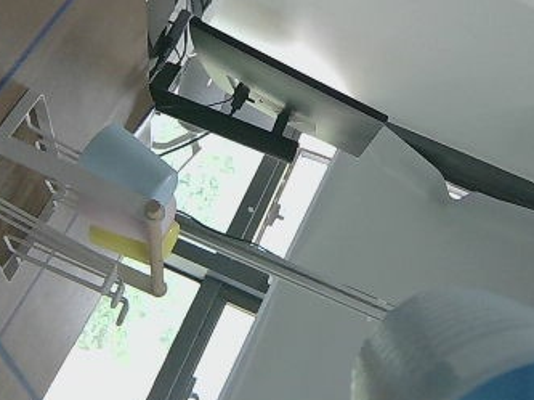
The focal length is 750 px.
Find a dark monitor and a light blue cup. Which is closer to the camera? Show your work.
Dark monitor: at (321, 113), depth ≈ 116.5 cm
Light blue cup: at (475, 383), depth ≈ 16.5 cm
Compare the depths: 16.5 < 116.5
Answer: light blue cup
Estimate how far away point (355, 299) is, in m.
1.430
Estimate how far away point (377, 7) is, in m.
2.641
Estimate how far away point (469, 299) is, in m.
0.208
